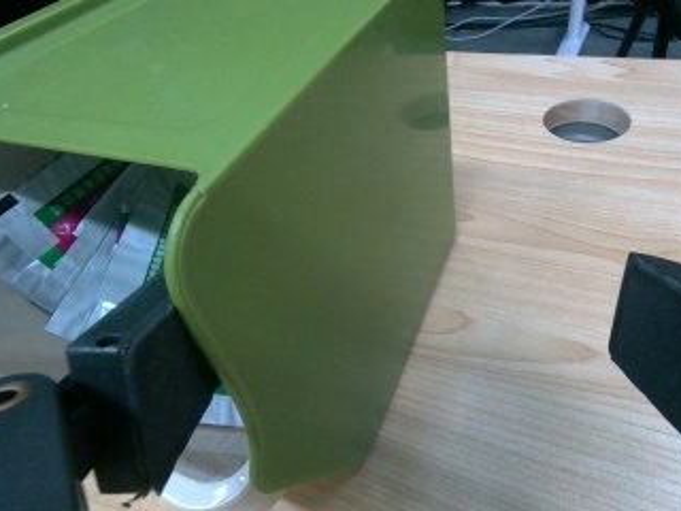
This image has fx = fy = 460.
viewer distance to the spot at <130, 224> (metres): 0.172
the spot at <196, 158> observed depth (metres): 0.078
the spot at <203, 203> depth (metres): 0.073
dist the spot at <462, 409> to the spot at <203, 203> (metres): 0.135
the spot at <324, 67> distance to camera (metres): 0.097
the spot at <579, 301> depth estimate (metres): 0.189
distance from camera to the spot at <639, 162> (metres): 0.238
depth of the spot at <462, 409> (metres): 0.170
